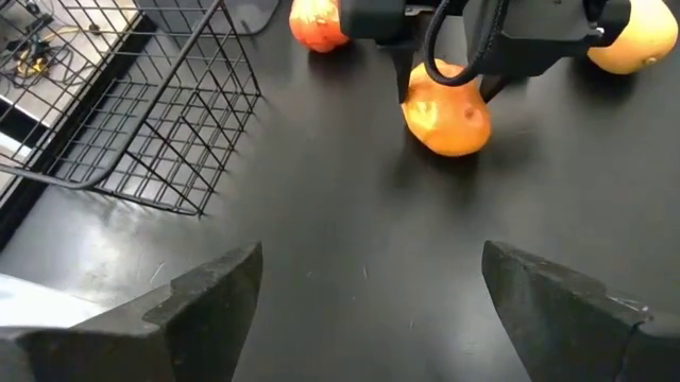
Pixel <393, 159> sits 32.2 centimetres from the camera.
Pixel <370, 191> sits 31.3 centimetres from the camera.
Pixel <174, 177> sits 37.1 centimetres from the camera.
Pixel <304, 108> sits 37.6 centimetres from the camera.
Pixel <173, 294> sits 6.9 centimetres from the camera.
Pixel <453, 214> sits 28.7 centimetres from the camera.
